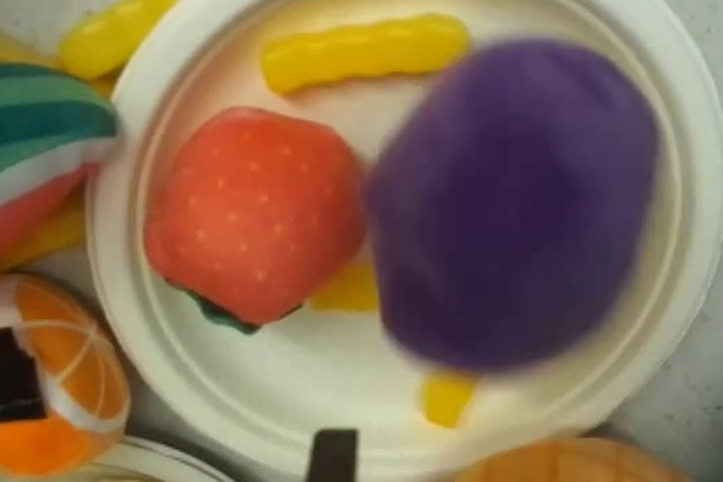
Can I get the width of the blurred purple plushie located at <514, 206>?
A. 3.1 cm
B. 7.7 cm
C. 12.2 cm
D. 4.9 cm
B. 7.7 cm
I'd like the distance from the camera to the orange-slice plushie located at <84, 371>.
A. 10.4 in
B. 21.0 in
A. 10.4 in
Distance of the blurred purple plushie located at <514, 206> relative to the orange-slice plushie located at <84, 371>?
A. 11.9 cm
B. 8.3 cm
A. 11.9 cm
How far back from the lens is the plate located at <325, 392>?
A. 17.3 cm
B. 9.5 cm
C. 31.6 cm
C. 31.6 cm
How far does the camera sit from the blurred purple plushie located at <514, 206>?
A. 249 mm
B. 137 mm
A. 249 mm
